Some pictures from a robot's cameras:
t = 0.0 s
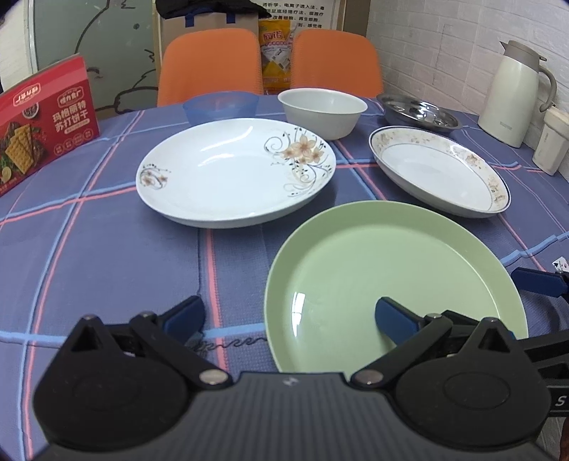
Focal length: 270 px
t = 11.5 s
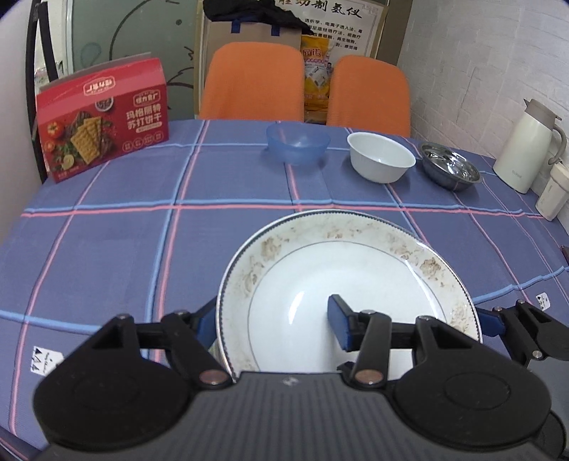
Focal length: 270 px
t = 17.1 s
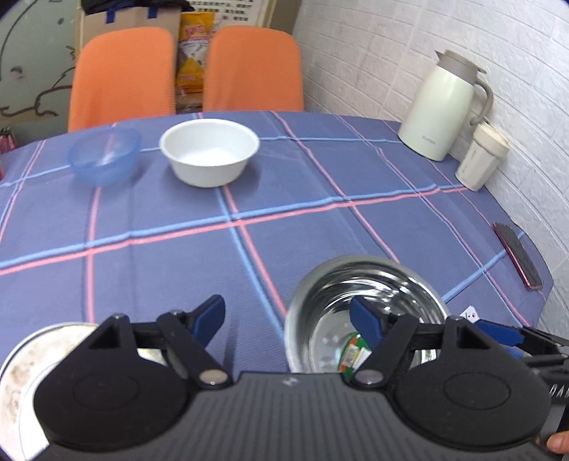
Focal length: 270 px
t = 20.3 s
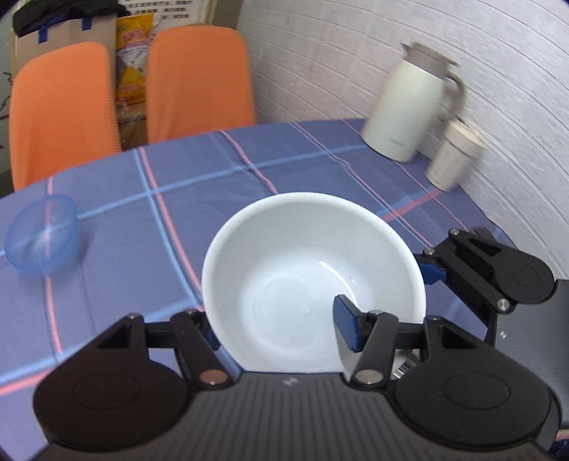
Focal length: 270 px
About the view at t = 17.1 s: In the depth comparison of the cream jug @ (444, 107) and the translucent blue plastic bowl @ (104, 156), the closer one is the translucent blue plastic bowl.
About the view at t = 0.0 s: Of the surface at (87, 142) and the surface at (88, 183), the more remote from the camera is the surface at (87, 142).
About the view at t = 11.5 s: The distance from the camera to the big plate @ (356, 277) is 18.1 cm.
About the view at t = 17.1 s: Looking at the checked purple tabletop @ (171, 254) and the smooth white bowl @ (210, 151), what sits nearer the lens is the checked purple tabletop.
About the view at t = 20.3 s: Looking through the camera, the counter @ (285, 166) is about 39.2 cm away.
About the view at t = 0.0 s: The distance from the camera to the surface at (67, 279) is 14.5 cm.
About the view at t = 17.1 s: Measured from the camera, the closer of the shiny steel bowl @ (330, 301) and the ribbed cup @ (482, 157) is the shiny steel bowl.
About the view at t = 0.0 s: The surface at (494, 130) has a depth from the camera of 43.5 cm.
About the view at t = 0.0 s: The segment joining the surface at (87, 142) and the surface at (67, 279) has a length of 29.8 cm.
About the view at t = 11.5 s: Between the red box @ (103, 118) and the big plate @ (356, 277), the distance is 40.7 cm.
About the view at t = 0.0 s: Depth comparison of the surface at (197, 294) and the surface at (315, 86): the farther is the surface at (315, 86).
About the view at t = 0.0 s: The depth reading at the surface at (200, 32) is 64.0 cm.
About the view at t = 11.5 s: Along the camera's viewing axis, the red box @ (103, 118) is 29.5 cm out.
